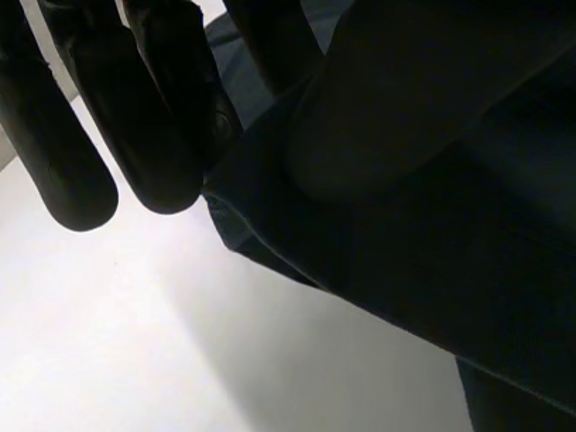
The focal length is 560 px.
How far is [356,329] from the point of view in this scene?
8.67 inches

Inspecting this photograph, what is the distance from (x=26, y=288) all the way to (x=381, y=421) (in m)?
0.312

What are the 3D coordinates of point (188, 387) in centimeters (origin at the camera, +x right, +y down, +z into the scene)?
(-4.5, 7.7, 24.7)

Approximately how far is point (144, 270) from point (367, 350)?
0.542ft

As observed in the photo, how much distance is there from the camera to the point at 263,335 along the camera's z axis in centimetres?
24.3

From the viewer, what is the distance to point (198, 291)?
0.943 feet

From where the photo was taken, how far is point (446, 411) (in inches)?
7.21

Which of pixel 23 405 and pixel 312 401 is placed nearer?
pixel 312 401

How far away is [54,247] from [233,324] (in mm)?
226

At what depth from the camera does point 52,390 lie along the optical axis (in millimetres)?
300

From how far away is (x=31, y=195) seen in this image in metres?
0.526

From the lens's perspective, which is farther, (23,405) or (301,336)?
(23,405)

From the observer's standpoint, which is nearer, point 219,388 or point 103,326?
point 219,388

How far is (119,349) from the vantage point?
11.47 inches

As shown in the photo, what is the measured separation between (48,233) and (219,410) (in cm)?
28.3

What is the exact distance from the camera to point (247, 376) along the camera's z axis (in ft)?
0.764

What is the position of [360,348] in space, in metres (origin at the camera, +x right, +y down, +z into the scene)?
(0.027, 0.050, 0.213)

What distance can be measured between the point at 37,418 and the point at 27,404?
0.019 meters

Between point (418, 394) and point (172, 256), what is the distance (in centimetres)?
17.5

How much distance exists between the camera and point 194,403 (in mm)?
239

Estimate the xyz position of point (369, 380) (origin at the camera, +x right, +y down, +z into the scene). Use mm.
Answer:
(29, 59, 202)
